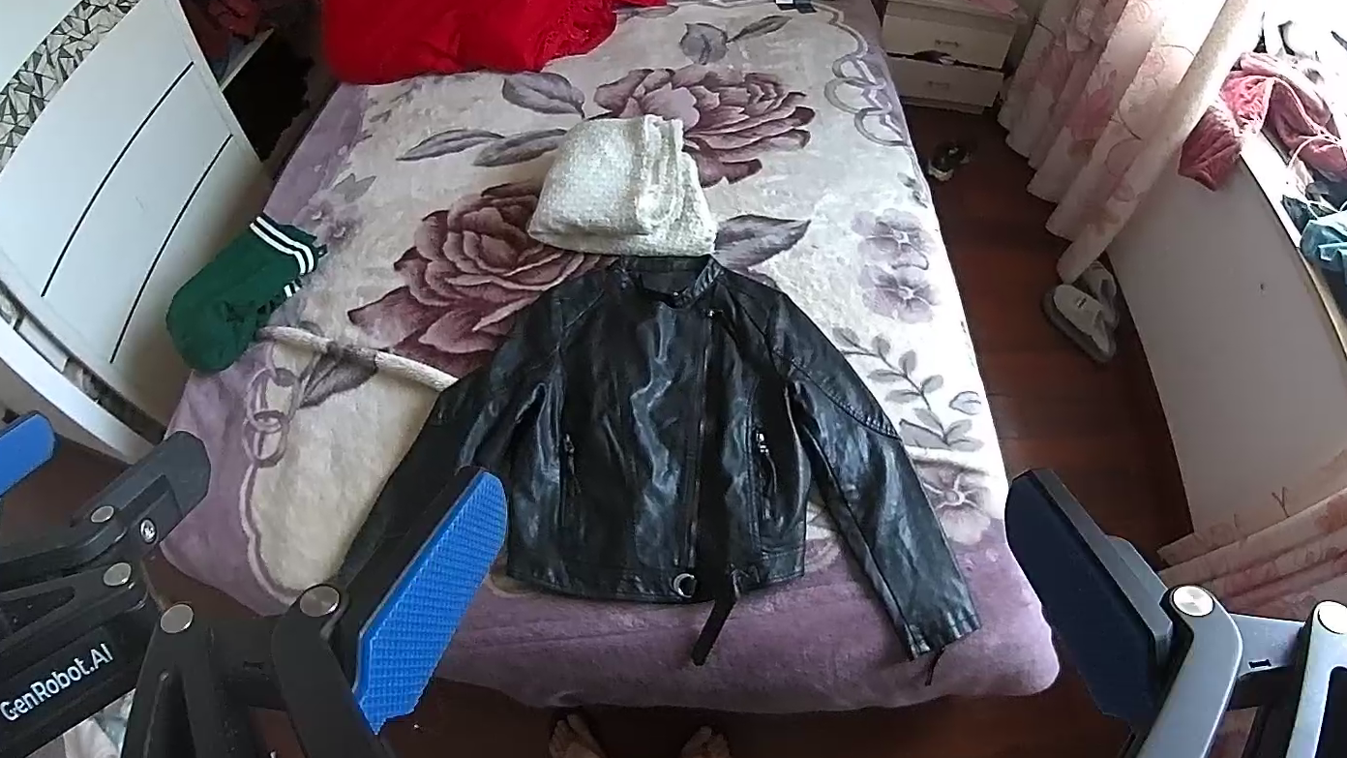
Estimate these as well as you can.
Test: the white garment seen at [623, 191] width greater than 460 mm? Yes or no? No
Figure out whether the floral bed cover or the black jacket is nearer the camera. The black jacket
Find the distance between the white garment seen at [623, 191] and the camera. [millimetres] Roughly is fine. 872 mm
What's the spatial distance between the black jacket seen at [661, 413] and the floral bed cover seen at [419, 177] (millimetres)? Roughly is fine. 661 mm
